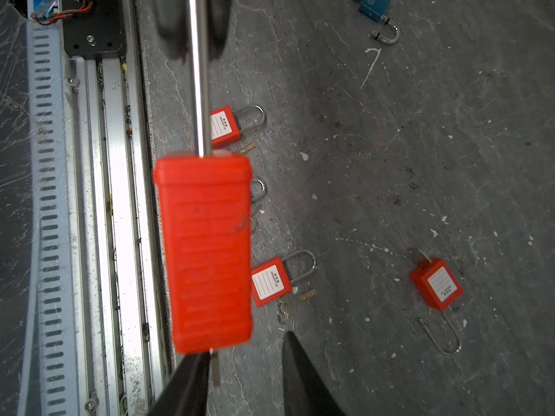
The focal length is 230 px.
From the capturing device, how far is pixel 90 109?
26.3 cm

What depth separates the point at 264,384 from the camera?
27.1 centimetres

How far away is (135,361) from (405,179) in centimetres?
39.8

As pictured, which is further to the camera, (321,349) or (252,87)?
(252,87)

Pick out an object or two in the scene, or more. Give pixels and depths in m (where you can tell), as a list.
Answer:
- red padlock (206, 252): 0.053 m
- thin grey key (215, 367)
- blue padlock (375, 7)

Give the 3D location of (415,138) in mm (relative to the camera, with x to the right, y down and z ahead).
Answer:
(189, -92, 357)

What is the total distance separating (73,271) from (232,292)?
286 mm

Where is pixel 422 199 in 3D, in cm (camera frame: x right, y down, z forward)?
(19.3, -1.0, 34.7)

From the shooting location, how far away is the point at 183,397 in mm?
59

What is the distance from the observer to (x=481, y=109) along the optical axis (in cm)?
38.7

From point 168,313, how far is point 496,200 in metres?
0.46

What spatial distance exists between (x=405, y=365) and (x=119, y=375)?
0.34 m

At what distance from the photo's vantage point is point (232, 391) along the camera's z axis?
10.31 inches

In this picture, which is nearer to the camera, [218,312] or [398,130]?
[218,312]

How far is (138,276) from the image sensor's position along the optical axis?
0.26m

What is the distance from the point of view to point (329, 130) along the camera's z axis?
33.0 cm

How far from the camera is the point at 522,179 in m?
0.39

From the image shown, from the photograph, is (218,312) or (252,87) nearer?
(218,312)
